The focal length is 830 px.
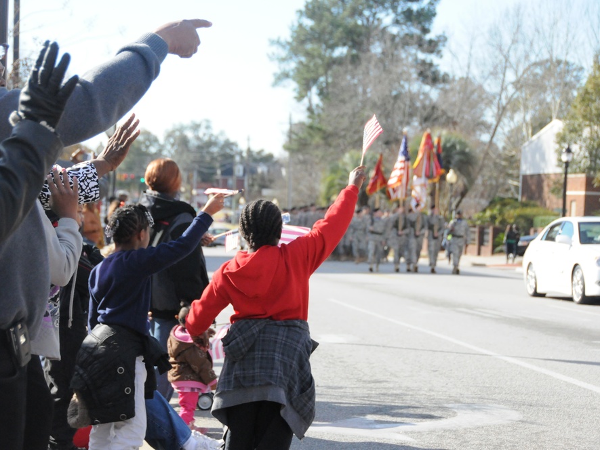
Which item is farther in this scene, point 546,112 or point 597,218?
point 546,112

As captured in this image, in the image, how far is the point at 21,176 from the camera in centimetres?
211

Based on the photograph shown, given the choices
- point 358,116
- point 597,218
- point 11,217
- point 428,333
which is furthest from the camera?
point 358,116

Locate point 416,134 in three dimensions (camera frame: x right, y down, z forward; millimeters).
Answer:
(6974, -5414, 49638)

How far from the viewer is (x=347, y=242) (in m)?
34.3

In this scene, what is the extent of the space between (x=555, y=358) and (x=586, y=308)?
5958 mm

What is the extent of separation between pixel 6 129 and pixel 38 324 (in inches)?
25.1

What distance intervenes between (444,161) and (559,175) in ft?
35.8

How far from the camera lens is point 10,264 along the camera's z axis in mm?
2479

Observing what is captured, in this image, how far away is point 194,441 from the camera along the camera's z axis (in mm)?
4996

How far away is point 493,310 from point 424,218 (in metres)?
13.7

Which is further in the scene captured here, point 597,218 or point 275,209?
point 597,218

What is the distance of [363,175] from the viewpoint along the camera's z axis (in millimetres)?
4830

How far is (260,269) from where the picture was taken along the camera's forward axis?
4.24 m

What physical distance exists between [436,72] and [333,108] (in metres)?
7.12

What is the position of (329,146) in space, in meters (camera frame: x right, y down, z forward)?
(2.05, -5.43, 57.04)

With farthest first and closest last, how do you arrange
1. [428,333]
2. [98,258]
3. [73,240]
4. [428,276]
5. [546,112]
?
[546,112] > [428,276] > [428,333] > [98,258] > [73,240]

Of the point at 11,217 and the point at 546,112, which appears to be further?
the point at 546,112

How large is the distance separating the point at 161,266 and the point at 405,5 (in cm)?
5392

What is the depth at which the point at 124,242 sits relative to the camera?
15.8 feet

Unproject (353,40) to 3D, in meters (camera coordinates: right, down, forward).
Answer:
(3.62, -12.50, 56.12)

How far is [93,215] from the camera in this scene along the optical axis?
8050 mm

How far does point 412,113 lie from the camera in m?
51.4
